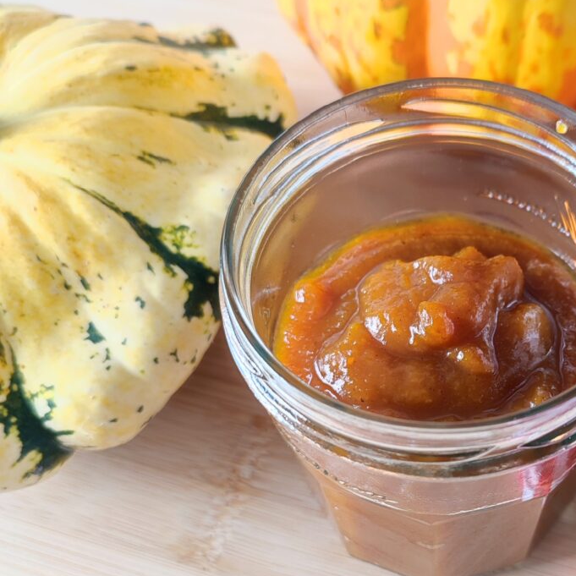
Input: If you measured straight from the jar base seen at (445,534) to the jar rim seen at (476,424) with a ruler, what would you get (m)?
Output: Just about 0.052 metres.
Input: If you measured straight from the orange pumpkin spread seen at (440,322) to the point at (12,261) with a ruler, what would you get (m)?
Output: Just about 0.094 metres.
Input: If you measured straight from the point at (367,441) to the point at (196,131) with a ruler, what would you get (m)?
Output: Just about 0.107 metres.
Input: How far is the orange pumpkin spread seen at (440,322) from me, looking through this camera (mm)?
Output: The depth is 284 millimetres.
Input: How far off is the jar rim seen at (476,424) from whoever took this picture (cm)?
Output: Maybe 25.8 centimetres.
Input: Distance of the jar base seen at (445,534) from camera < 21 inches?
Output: yes
